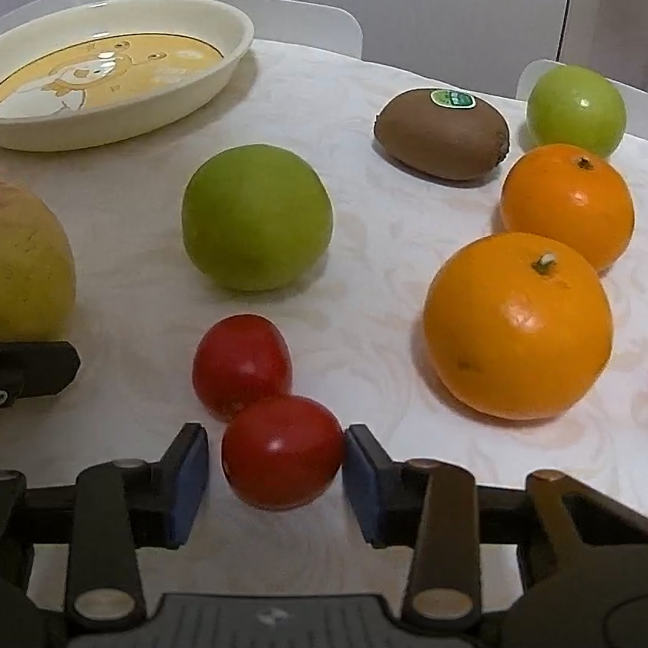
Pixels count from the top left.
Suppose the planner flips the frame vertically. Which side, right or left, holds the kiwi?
right
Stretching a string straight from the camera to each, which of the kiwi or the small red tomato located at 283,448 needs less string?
the small red tomato
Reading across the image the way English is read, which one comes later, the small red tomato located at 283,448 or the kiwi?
the kiwi
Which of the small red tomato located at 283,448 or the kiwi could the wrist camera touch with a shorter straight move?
the small red tomato
